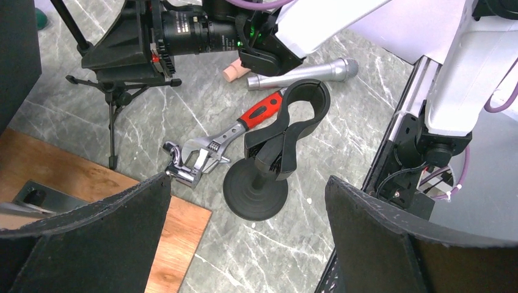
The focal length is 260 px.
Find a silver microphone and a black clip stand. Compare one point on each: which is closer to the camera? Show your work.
Silver microphone: pixel (339, 70), depth ≈ 53.5 cm
Black clip stand: pixel (256, 182), depth ≈ 43.2 cm
Depths: 43.2 < 53.5
Closer: black clip stand
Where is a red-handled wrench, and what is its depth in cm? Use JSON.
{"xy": [214, 143], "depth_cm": 45.9}
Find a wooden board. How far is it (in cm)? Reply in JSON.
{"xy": [33, 160], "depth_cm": 40.4}
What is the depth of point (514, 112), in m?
0.609
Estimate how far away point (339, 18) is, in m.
0.273
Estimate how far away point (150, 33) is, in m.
0.320
